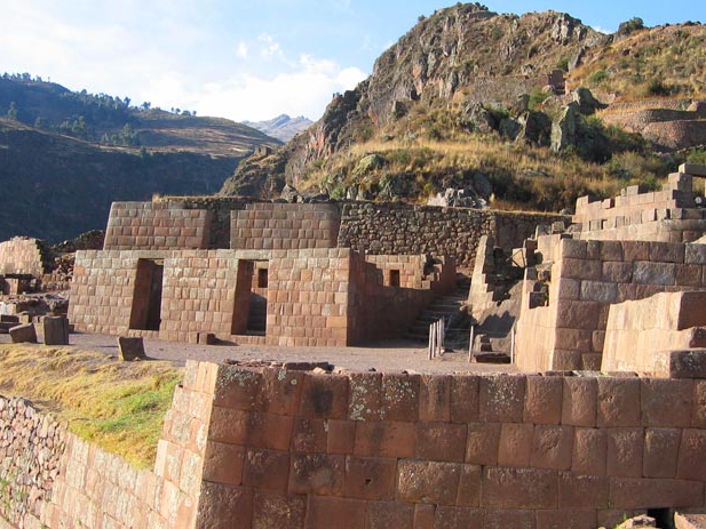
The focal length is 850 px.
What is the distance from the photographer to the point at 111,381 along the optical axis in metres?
13.6

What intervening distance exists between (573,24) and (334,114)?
19.1m

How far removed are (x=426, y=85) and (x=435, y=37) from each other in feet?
22.4

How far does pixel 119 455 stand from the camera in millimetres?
9868

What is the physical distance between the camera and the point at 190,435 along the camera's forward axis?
23.0 feet

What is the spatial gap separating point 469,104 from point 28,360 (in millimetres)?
28267

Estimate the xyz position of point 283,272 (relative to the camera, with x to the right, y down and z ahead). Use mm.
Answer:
(-1558, 179, 18998)

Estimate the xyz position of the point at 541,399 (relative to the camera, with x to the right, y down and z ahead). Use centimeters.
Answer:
(149, 107, 665)

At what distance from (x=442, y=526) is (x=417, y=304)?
50.9 ft

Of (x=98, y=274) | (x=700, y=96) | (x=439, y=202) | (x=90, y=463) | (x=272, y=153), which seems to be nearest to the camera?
(x=90, y=463)

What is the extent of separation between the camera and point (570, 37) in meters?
62.3

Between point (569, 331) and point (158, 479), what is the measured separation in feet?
18.0

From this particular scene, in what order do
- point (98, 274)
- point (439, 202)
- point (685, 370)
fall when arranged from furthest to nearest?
point (439, 202)
point (98, 274)
point (685, 370)

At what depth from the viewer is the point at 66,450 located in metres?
11.8

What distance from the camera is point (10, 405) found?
562 inches

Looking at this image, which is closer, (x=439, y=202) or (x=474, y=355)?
(x=474, y=355)

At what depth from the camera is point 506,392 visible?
6663mm

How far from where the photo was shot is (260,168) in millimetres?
66954

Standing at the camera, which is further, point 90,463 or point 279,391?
point 90,463

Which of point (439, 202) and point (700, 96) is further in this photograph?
point (700, 96)

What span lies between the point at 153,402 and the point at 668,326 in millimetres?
6978

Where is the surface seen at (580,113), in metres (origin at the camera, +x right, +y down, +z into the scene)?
(10.77, -7.14, 39.84)

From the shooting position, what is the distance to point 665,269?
1062cm
